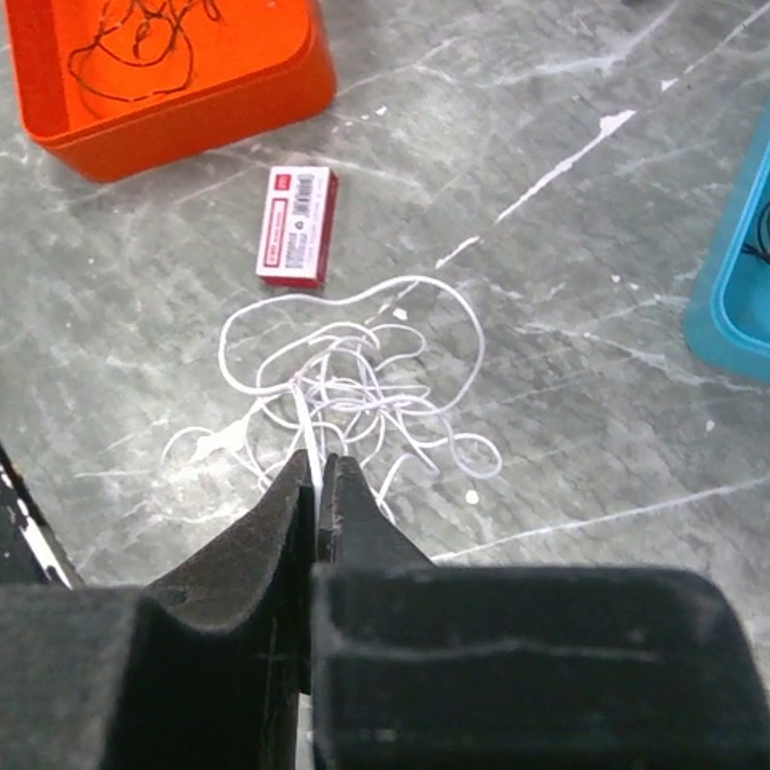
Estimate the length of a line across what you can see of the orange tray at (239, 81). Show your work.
Physical size ≈ 19.8 cm
Opposite edges: (16, 90), (334, 90)
Apparent size = 334 - 16 = 318 px
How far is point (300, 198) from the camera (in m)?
0.414
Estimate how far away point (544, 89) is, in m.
0.409
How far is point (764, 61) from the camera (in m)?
0.386
